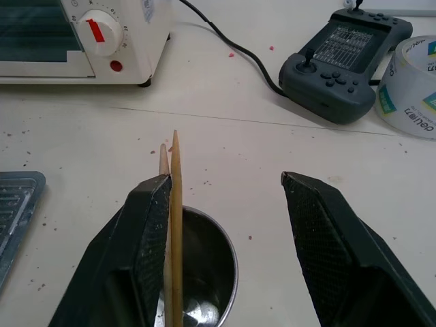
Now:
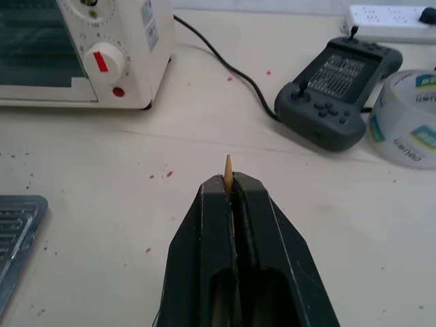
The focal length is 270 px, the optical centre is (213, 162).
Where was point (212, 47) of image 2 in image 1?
[212, 23]
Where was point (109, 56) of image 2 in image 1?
[104, 24]
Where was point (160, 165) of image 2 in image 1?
[161, 141]
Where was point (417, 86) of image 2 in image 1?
[429, 54]
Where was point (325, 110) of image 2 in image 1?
[333, 80]
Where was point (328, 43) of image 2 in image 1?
[332, 14]
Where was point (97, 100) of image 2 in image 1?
[94, 75]
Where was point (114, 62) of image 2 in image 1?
[110, 30]
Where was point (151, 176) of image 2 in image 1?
[152, 152]
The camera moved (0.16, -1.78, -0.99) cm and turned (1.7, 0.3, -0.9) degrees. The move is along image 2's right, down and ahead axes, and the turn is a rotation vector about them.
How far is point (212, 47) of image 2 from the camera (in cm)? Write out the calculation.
Same point in image 1: (212, 23)
Lens distortion: small
Corrected for the turn = (212, 23) rotated by (-1.7, -0.3, 0.9) degrees = (213, 33)
Disparity in y = 33 - 47 = -14 px
Pixels from centre = 33 - 162 = -129 px
Depth = (focal length * move down - pixels from centre * move ahead) / disparity = (270 * (-1.78) - (-129) * (-0.99)) / (-14) = (-480.6 - 127.71) / (-14) = -608.31 / (-14) = 43.5 cm
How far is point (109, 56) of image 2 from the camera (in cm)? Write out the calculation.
Same point in image 1: (104, 24)
Lens distortion: small
Corrected for the turn = (104, 24) rotated by (-1.7, -0.3, 0.9) degrees = (106, 32)
Disparity in y = 32 - 56 = -24 px
Pixels from centre = 32 - 162 = -130 px
Depth = (focal length * move down - pixels from centre * move ahead) / disparity = (270 * (-1.78) - (-130) * (-0.99)) / (-24) = (-480.6 - 128.7) / (-24) = -609.3 / (-24) = 25.4 cm
